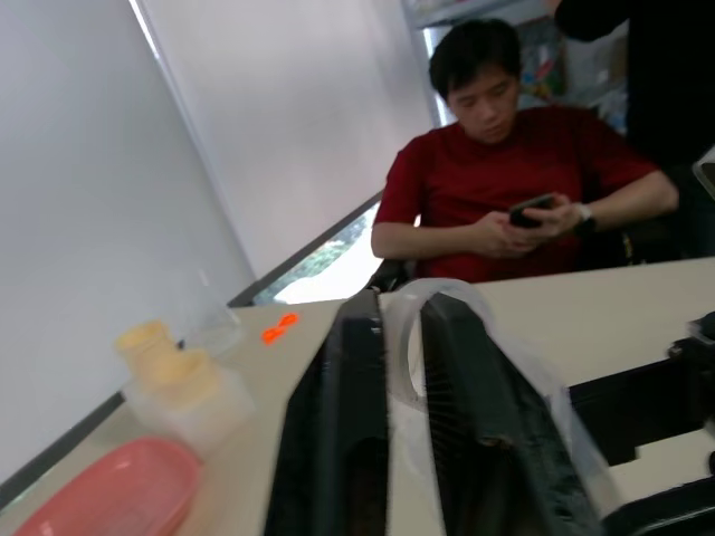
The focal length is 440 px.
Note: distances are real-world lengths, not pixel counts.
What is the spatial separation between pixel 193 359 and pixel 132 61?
0.640 metres

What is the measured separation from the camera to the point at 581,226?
2.731ft

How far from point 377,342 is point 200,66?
101.0cm

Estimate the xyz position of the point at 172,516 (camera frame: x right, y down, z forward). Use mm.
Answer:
(-142, 190, 334)

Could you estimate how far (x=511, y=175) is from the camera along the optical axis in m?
0.940

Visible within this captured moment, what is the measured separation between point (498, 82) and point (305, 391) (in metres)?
0.965

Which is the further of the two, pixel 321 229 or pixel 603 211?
pixel 321 229

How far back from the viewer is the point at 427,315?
0.288ft

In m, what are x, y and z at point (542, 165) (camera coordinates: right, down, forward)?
(0.400, -0.225, 0.937)

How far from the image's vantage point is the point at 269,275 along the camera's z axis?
1025mm

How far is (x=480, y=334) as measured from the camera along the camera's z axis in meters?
0.077

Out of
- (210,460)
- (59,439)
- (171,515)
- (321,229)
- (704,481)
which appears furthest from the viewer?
(321,229)

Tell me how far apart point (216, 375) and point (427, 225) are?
0.715 meters

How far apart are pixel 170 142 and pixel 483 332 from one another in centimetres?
89.4

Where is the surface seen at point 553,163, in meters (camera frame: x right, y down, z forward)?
(0.424, -0.230, 0.936)

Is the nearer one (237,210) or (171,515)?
(171,515)

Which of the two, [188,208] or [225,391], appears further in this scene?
[188,208]

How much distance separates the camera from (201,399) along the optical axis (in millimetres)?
419

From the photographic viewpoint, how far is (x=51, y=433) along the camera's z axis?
59.4cm

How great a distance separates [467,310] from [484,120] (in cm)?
93.7

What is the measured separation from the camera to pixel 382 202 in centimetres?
105.9

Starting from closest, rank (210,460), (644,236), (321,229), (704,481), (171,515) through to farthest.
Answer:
(704,481)
(171,515)
(210,460)
(644,236)
(321,229)

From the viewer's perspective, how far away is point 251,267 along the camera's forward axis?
38.82 inches
